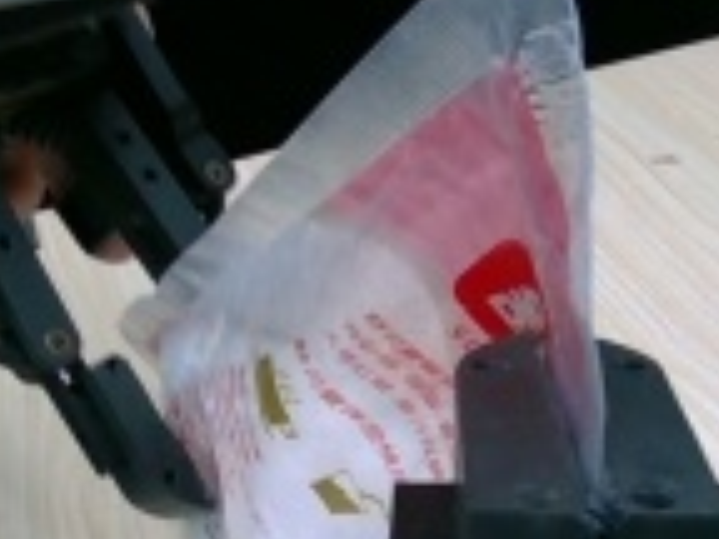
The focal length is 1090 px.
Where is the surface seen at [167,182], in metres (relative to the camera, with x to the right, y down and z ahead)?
(-0.044, -0.020, 0.259)

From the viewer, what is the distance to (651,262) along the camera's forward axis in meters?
0.48

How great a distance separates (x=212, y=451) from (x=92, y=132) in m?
0.08

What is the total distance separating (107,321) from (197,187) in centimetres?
22.9

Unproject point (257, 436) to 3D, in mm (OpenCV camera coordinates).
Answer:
(-19, 31, 203)

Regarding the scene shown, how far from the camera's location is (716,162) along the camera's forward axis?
0.54 metres

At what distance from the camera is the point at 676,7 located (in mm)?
1576

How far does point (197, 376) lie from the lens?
22.5 centimetres

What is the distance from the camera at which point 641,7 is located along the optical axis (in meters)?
1.55

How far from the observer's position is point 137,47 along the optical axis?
0.26m

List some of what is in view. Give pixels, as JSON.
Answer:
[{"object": "pouch", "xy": [371, 336]}]

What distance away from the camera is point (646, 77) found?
62.1cm

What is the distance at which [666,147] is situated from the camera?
0.56m

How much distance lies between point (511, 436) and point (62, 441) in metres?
0.36
